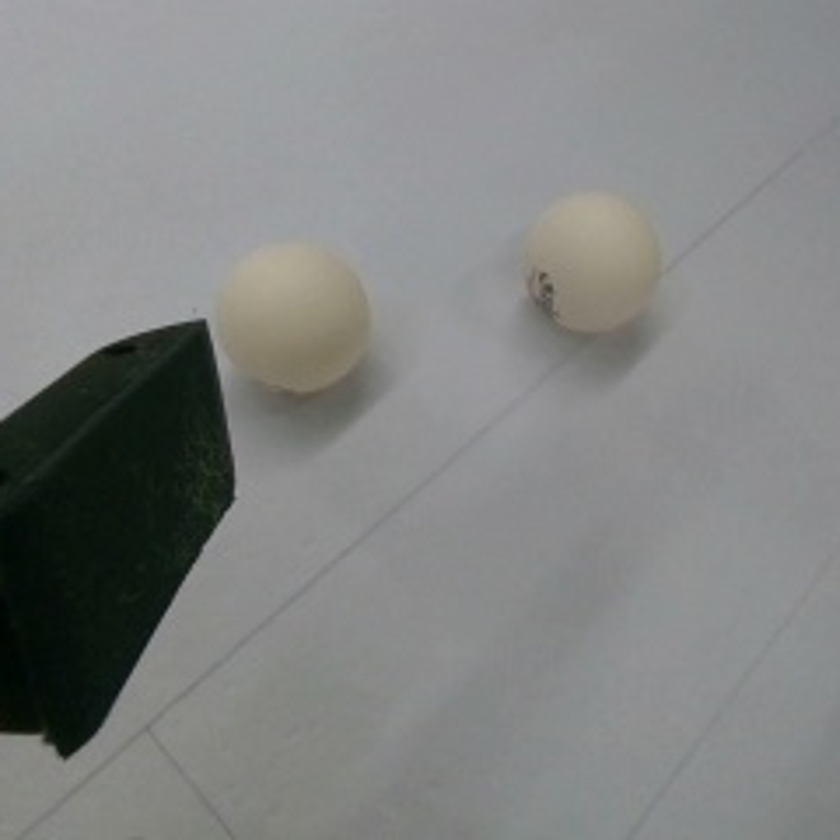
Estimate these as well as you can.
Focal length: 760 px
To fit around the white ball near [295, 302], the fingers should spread 3.7 cm.
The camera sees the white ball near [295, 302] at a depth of 18.8 cm.
